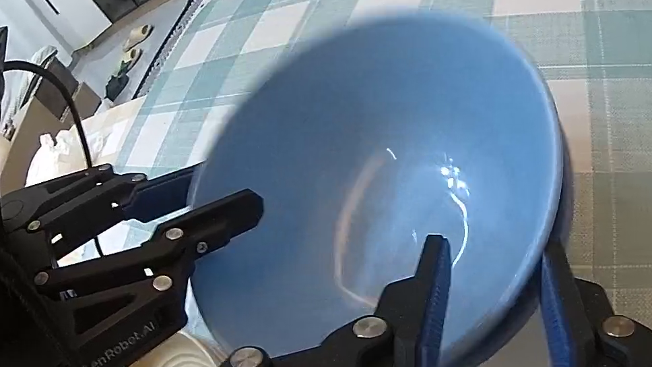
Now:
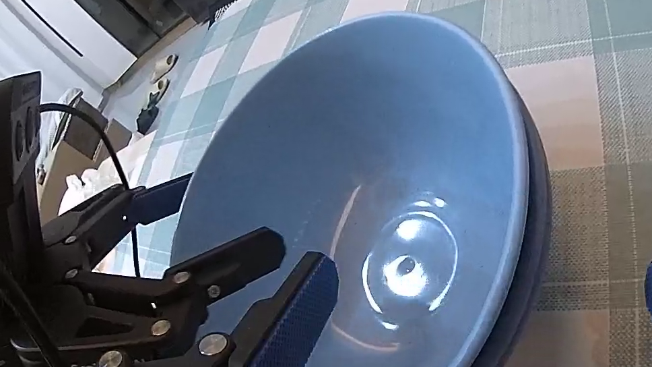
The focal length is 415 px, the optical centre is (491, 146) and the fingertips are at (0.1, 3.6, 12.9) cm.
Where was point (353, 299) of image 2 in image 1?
[362, 267]
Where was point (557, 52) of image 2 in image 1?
[555, 73]
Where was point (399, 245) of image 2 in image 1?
[412, 221]
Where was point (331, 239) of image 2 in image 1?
[339, 212]
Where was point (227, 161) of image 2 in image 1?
[249, 136]
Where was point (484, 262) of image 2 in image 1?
[509, 240]
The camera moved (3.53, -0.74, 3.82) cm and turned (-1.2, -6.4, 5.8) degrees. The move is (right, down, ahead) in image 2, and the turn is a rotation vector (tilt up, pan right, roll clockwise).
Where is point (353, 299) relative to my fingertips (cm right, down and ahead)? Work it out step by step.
In image 1: (362, 267)
Lens distortion: too large to triangulate
Depth ≈ 20.0 cm
Right of the camera ≈ -7.3 cm
Down from the camera ≈ 8.1 cm
Offset = (right, down, depth) − fingertips = (-7.3, 8.1, 20.0) − (0.1, 3.6, 12.9) = (-7.4, 4.5, 7.1) cm
Between the fingers? no
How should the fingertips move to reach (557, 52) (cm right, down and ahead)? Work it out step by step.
In image 1: (555, 73)
Lens distortion: small
With the camera's turn undone = (555, 73) rotated by (1.2, 6.4, -5.8) degrees = (595, 54)
Shift in x = 595 − 557 = 38 px
Pixels from centre = 595 − 491 = 104 px
Depth = (focal length × move right − pixels from centre × move ahead) / shift = (415 × 3.53 − 104 × 3.82) / 38 = (1464.95 − 397.28) / 38 = 1067.67 / 38 = 28.1 cm
Right of the camera ≈ 4.6 cm
Down from the camera ≈ -6.5 cm
Offset = (right, down, depth) − fingertips = (4.6, -6.5, 28.1) − (0.1, 3.6, 12.9) = (4.5, -10.1, 15.2) cm
Between the fingers? no
